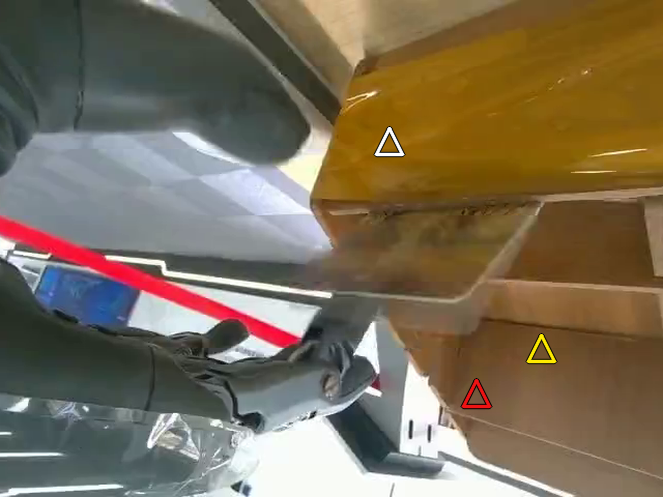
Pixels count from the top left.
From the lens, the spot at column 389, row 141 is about 6.1 inches away.
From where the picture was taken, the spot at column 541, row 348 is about 8.8 inches away.
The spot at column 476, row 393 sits 9.0 inches from the camera.
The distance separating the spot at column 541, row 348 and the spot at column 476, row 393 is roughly 1.5 inches.
